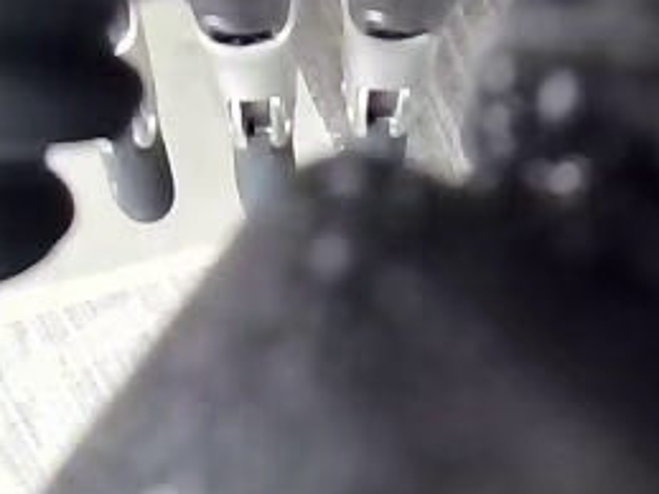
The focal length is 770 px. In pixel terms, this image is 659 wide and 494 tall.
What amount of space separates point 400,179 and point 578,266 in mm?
19

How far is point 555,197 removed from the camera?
7.1cm

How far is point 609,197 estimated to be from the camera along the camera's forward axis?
0.225 ft

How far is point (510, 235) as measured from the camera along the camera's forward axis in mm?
68

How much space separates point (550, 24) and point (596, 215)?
0.058 ft

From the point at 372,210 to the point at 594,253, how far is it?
19 millimetres

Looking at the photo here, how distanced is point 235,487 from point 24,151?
3.0 cm

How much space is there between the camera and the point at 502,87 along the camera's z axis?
7.9cm

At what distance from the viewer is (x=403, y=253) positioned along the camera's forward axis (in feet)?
0.217

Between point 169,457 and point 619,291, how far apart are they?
0.118 feet

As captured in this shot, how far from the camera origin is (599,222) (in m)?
0.067

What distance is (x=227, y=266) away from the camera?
2.79 inches

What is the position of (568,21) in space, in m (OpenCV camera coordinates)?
(0.020, -0.018, 0.073)

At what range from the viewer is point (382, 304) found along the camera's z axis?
0.203 ft

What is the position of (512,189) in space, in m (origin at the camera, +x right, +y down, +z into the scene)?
(0.016, -0.005, 0.073)

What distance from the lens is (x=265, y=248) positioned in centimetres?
7.1

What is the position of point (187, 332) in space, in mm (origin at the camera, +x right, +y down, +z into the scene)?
(-12, 7, 65)
